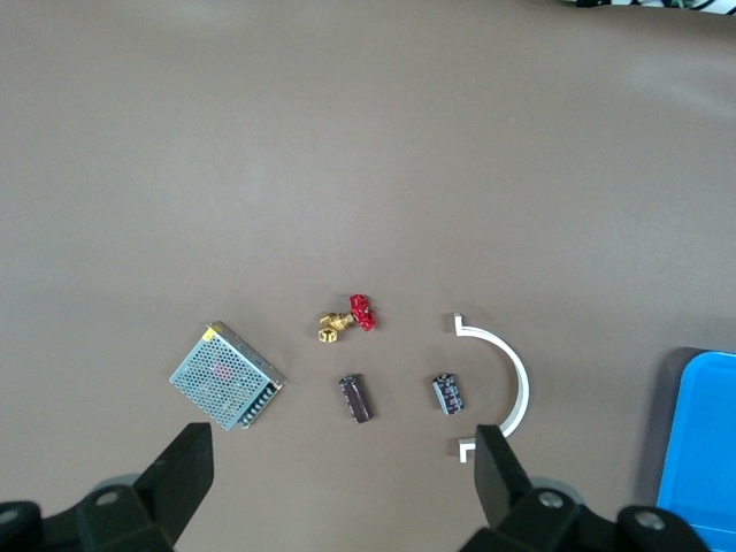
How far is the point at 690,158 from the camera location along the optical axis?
1.839 ft

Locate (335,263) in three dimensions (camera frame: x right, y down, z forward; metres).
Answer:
(-0.050, -0.023, 0.616)

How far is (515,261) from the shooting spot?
591 mm

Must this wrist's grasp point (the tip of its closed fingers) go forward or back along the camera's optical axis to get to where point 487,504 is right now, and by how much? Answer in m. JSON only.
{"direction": "back", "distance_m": 0.031}

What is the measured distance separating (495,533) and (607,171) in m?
0.592

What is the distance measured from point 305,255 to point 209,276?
143 mm

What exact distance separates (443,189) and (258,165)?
0.257m

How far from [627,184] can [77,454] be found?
87.9 cm

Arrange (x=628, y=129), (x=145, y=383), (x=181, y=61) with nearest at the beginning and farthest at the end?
(x=628, y=129)
(x=181, y=61)
(x=145, y=383)

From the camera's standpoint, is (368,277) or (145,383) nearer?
(368,277)

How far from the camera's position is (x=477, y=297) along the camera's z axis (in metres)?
0.600

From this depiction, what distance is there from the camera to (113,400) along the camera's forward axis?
2.178 feet

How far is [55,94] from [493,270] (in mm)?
671

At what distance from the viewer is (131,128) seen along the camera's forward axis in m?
0.631

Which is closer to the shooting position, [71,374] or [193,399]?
[193,399]

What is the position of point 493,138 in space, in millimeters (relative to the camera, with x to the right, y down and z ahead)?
(160, -187, 583)

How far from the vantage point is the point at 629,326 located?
1.911 feet

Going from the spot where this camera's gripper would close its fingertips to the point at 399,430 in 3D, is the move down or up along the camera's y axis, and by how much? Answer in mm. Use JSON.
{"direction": "down", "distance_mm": 148}

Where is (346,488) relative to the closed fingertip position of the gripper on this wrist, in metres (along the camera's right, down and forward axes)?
(-0.025, 0.236, 0.474)

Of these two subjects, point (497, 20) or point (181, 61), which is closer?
point (497, 20)

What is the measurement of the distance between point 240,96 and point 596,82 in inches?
18.50

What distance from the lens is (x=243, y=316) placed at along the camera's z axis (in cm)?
63.5

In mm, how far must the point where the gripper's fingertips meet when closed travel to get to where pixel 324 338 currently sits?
431

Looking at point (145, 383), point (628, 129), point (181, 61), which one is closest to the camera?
point (628, 129)

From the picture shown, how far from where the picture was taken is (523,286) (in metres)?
0.593

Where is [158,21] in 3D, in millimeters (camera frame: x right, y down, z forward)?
(-298, -362, 616)

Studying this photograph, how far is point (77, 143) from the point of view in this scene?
2.100 ft
